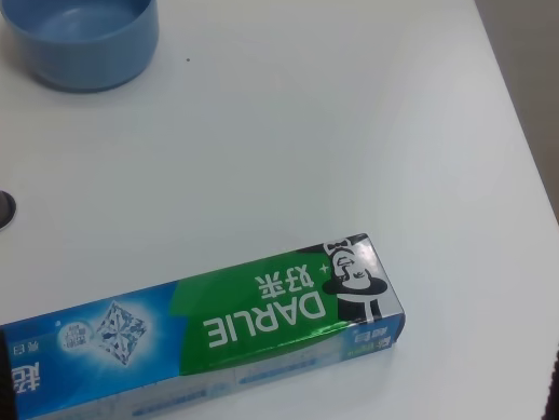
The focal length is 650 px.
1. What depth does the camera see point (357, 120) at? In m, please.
Looks like 0.48 meters.
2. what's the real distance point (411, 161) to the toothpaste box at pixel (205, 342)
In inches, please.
The distance is about 9 inches.
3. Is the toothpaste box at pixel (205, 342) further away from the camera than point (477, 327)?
No.
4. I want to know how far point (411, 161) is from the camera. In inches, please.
The depth is 18 inches.
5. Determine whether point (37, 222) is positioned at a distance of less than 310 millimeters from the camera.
No.
